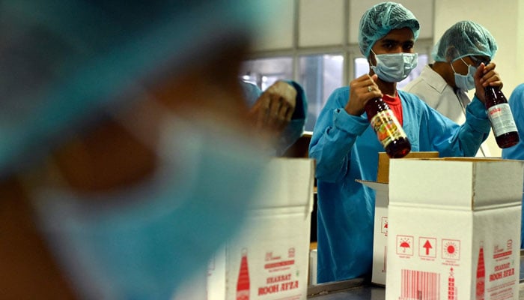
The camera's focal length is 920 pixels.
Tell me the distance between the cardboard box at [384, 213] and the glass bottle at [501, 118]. about 0.49 m
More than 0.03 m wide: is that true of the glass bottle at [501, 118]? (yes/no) yes
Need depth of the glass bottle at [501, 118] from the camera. about 2.82 m
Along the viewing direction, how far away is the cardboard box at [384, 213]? about 2.70 m
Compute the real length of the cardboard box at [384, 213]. about 0.37 m
